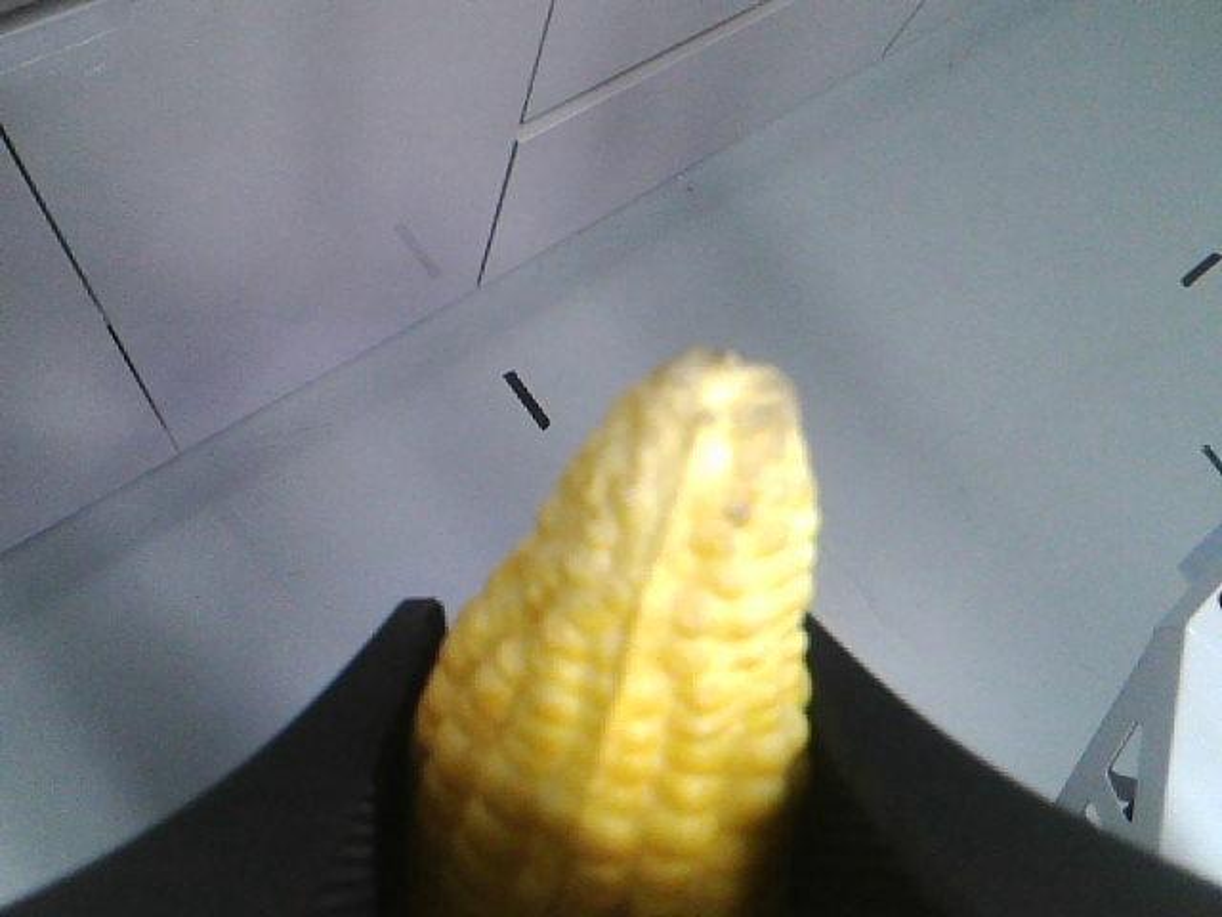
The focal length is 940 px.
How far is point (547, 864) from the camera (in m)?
0.088
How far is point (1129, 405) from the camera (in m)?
1.560
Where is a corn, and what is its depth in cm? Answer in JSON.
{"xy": [613, 721], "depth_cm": 8.6}
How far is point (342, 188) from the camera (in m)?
0.789
